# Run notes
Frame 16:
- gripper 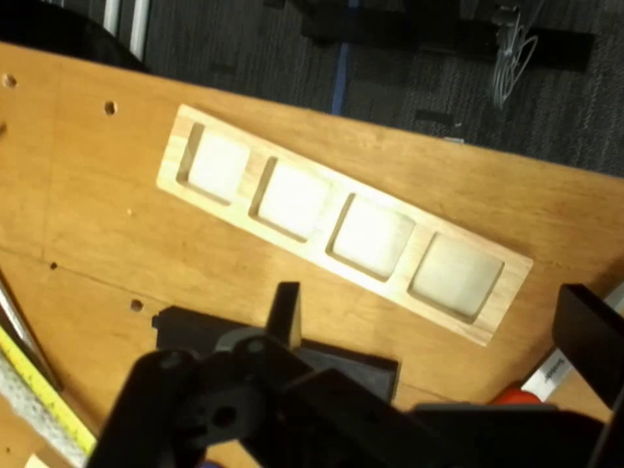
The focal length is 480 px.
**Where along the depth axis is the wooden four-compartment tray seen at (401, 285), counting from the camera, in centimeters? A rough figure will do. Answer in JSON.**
{"estimate_cm": 27}

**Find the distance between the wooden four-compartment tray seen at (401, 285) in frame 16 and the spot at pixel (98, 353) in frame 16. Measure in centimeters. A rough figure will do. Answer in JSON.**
{"estimate_cm": 23}

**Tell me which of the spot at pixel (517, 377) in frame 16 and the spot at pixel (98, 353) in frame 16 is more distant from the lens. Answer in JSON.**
{"estimate": "spot at pixel (98, 353) in frame 16"}

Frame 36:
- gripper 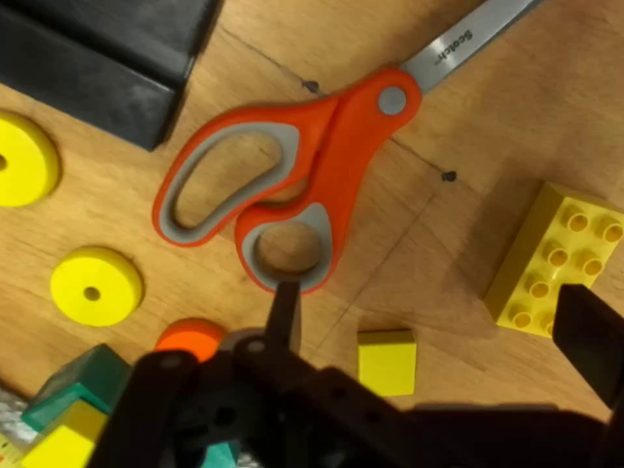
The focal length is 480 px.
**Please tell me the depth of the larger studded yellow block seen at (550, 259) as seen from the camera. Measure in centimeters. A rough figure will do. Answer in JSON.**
{"estimate_cm": 19}

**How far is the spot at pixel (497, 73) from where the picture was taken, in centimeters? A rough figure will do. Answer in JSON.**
{"estimate_cm": 18}

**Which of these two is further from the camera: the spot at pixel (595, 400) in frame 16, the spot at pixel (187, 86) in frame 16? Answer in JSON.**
{"estimate": "spot at pixel (187, 86) in frame 16"}

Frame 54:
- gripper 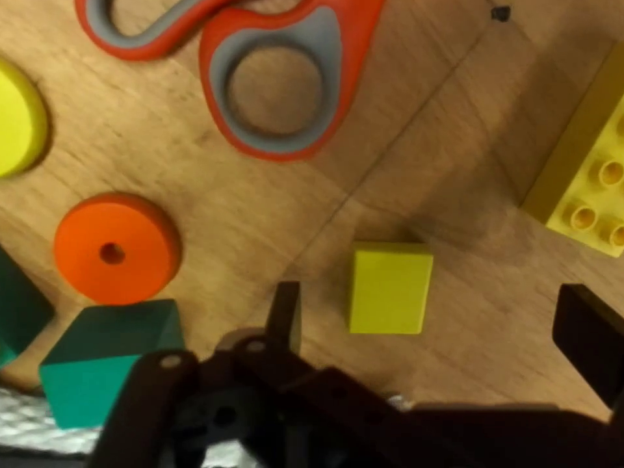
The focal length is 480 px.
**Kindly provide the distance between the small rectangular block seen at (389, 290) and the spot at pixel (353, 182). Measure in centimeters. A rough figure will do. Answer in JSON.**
{"estimate_cm": 4}

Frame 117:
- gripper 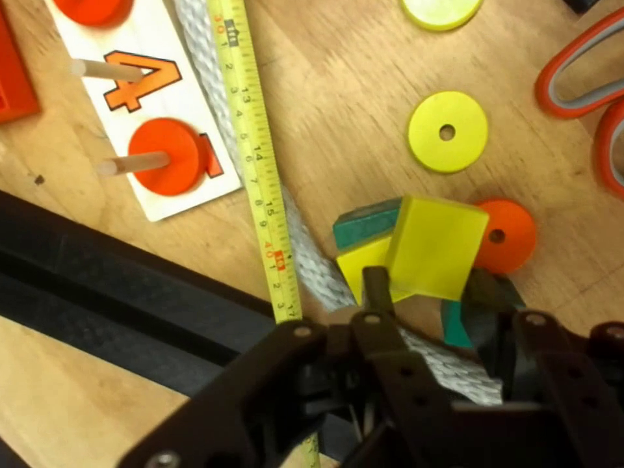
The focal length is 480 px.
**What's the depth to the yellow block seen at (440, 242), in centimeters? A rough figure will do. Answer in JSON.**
{"estimate_cm": 16}

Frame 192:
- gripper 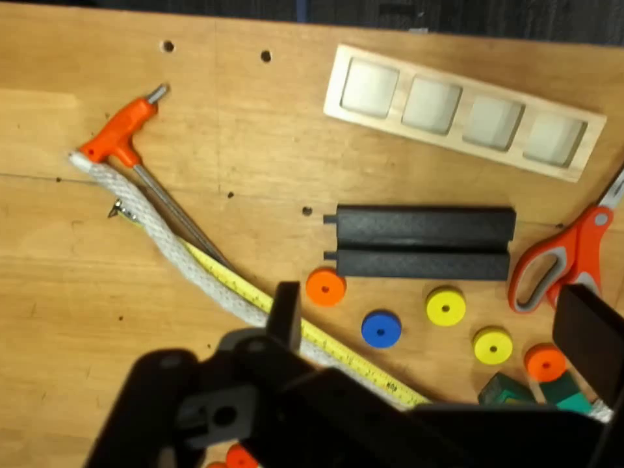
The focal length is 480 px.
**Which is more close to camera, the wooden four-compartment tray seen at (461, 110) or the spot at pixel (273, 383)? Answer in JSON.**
{"estimate": "spot at pixel (273, 383)"}

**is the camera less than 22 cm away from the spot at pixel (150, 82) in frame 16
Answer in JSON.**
{"estimate": false}

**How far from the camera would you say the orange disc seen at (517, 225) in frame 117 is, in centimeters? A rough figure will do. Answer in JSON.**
{"estimate_cm": 22}

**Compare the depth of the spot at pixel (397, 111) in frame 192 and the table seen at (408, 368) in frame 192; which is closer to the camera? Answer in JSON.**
{"estimate": "spot at pixel (397, 111) in frame 192"}

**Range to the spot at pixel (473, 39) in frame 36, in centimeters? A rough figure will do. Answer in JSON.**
{"estimate_cm": 17}

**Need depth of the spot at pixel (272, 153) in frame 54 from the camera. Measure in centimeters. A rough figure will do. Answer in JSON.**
{"estimate_cm": 15}

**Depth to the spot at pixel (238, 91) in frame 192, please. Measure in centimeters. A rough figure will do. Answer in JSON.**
{"estimate_cm": 41}

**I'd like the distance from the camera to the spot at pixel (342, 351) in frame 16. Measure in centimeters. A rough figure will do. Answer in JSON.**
{"estimate_cm": 29}

